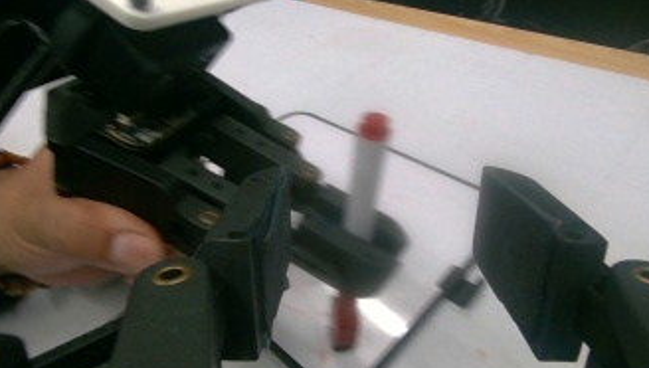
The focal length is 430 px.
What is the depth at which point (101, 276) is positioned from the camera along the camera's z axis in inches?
7.99

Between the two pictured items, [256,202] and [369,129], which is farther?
[369,129]

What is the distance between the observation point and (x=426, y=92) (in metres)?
0.38

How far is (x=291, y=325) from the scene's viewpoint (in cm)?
21.5

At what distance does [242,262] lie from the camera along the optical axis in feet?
0.23

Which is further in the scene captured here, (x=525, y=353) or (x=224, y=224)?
(x=525, y=353)

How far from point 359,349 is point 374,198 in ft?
0.29

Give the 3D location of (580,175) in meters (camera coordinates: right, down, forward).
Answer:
(0.171, -0.006, 0.277)

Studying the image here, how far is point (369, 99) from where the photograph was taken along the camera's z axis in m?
0.38

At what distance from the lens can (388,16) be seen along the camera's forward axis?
1.857 ft

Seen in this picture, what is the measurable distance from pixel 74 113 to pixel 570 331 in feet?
0.52

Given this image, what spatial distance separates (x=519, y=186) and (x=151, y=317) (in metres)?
0.07

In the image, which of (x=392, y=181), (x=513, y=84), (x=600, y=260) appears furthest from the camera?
(x=513, y=84)

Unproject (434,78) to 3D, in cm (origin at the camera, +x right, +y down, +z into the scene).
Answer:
(10.3, -9.9, 39.8)

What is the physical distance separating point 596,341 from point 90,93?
0.542 ft

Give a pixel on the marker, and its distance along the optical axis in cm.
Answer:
[363,183], 14.1 cm

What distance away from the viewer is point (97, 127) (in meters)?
0.15

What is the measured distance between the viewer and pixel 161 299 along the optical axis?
6.4cm
